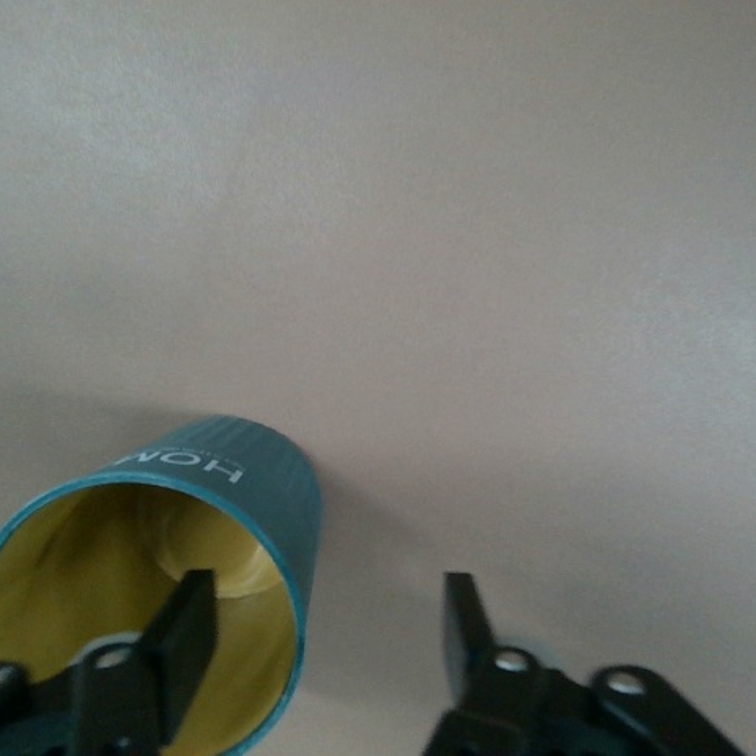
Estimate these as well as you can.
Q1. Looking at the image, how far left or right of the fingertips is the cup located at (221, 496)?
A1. 1.0 inches to the left

